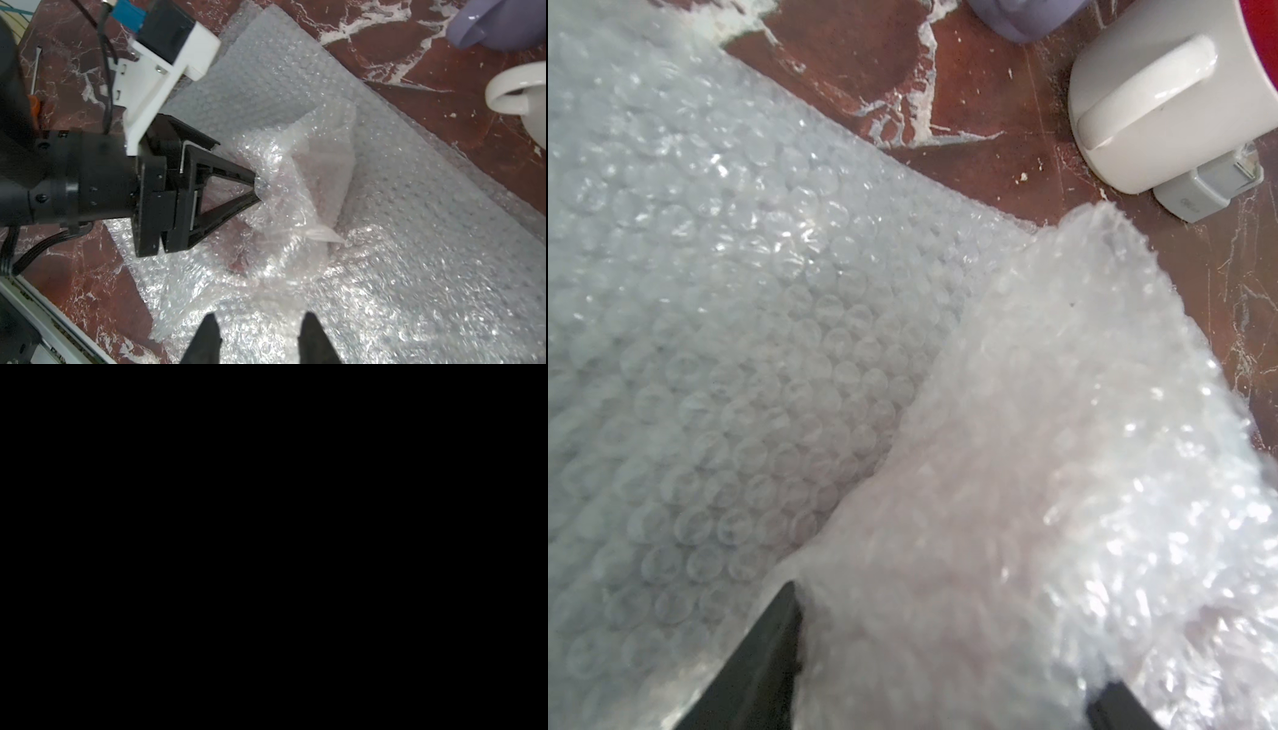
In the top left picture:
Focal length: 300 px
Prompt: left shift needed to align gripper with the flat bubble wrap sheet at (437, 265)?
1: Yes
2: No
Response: 2

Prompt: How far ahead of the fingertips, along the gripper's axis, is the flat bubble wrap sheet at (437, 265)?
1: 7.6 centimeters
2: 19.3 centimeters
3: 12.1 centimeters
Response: 3

